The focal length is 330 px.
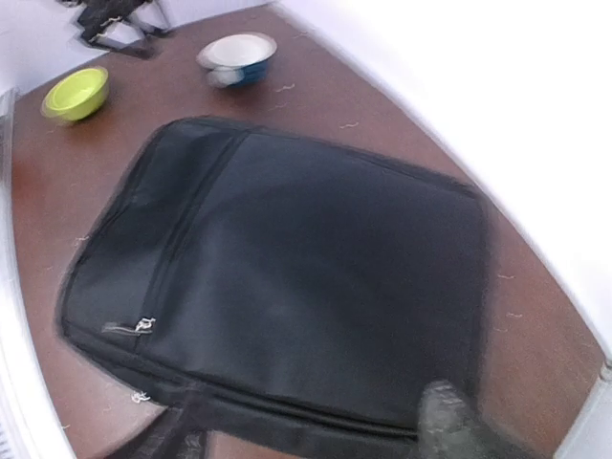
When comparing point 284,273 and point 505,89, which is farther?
point 505,89

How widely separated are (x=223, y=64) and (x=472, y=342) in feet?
1.722

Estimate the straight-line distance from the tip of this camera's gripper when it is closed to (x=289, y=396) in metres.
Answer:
0.153

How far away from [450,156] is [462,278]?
263 millimetres

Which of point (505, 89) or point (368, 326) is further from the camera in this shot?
point (505, 89)

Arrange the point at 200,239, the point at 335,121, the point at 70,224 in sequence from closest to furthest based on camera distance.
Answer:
the point at 200,239 < the point at 70,224 < the point at 335,121

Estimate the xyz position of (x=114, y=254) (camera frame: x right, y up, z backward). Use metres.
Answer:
(-0.178, -0.025, -0.256)

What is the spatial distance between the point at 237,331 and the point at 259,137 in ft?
0.652

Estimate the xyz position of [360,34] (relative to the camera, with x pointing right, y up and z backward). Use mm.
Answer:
(106, 414, -609)

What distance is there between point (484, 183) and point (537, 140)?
0.118m

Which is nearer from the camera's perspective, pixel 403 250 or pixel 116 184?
pixel 403 250

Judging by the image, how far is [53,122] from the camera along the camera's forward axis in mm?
453

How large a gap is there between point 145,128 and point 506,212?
59.5 cm

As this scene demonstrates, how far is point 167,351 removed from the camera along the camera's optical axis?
0.736 ft

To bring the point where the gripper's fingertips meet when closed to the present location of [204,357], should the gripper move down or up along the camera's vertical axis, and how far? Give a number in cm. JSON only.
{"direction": "down", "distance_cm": 4.4}

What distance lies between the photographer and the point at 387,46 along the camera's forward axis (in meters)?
0.565

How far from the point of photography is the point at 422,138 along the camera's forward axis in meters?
0.509

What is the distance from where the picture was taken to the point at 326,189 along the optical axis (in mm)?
310

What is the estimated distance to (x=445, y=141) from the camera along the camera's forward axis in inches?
20.26

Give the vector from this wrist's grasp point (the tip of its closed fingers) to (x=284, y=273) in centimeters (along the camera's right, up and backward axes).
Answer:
(-2.3, 1.7, -17.1)

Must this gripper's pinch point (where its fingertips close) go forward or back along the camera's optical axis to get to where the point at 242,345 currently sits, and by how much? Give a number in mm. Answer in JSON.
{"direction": "forward", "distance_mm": 141}

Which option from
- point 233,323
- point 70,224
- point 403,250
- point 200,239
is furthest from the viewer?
point 70,224

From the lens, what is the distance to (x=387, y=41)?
557mm

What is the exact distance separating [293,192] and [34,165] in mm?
472

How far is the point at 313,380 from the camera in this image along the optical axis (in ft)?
0.765

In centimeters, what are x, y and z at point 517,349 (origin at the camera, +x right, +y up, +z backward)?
(27.4, -16.1, -34.8)

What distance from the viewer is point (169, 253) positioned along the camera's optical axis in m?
0.258
